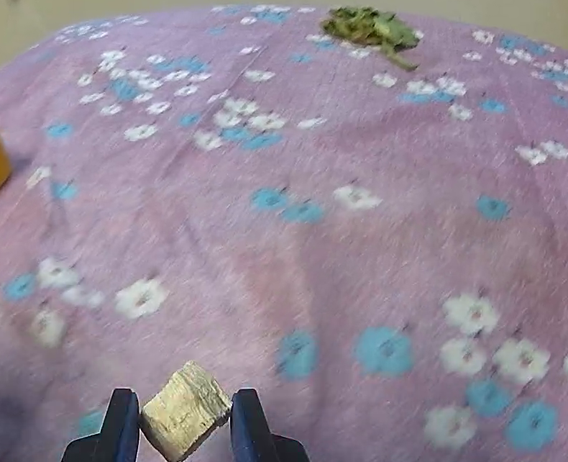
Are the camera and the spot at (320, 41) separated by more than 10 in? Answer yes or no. yes
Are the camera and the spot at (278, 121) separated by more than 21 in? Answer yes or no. no
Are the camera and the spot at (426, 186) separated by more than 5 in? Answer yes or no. yes
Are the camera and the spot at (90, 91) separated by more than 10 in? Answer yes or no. yes
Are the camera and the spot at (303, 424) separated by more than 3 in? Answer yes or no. yes
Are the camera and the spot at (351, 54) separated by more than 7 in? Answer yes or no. yes
